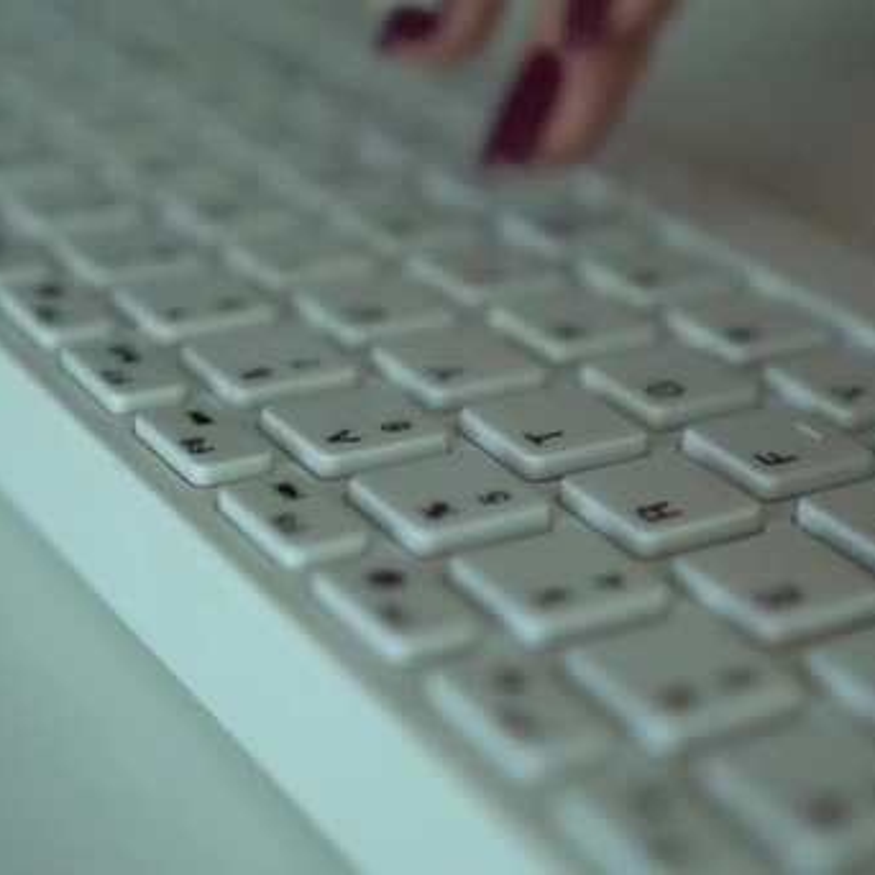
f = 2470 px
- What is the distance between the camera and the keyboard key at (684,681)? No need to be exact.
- approx. 16 cm
